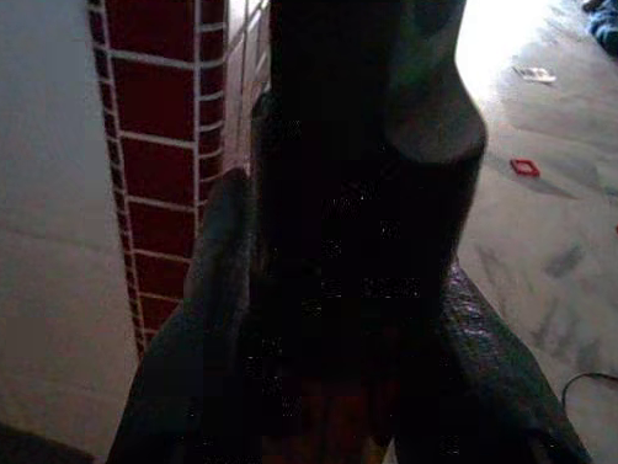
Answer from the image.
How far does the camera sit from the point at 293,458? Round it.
8 centimeters
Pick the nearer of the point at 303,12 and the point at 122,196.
The point at 303,12
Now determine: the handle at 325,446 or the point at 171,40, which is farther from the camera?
The point at 171,40
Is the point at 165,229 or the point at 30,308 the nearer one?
The point at 165,229
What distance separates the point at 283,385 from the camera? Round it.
7 centimeters
